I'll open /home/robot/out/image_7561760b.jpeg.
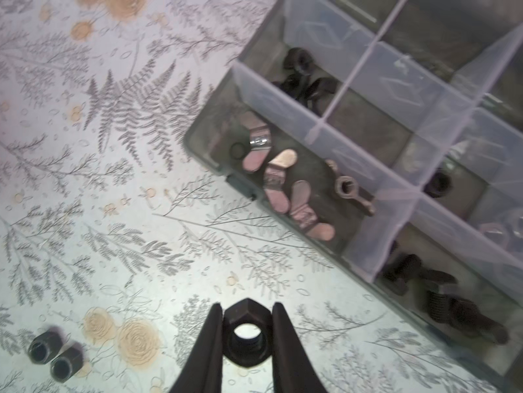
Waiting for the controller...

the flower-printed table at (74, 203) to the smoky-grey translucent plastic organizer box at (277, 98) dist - 21.1 cm
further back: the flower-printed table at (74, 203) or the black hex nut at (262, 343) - The flower-printed table
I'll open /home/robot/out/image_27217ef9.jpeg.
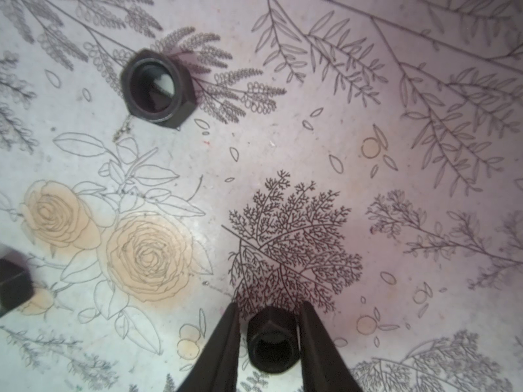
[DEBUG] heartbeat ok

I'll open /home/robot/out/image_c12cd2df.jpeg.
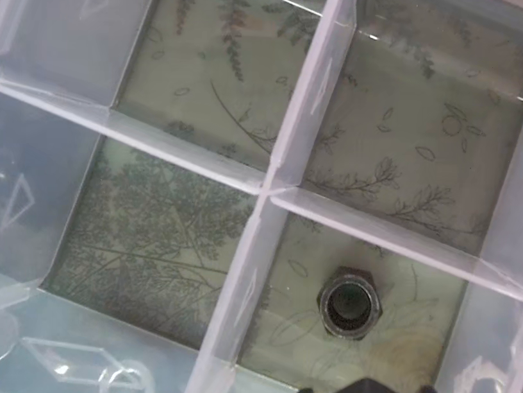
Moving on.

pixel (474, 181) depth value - 14.9 cm
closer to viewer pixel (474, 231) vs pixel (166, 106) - Pixel (474, 231)
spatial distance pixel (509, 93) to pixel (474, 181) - 3.4 cm
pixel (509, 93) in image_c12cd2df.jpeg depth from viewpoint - 14.5 cm
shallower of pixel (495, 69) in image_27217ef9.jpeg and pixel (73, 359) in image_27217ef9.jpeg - Pixel (495, 69) in image_27217ef9.jpeg
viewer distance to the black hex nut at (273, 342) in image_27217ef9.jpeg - 9.3 cm
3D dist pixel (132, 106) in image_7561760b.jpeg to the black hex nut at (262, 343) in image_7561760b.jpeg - 22.2 cm
